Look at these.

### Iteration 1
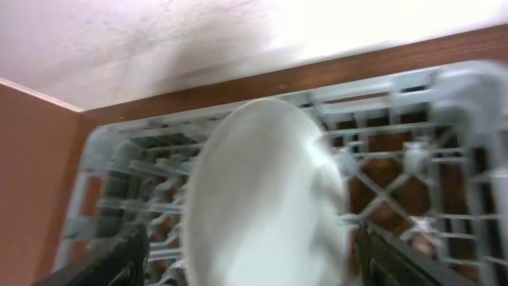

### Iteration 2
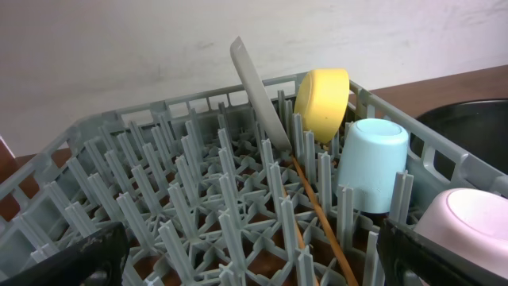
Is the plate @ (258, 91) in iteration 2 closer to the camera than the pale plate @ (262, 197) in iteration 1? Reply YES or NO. NO
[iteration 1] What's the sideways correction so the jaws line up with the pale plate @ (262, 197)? 0.7 cm to the right
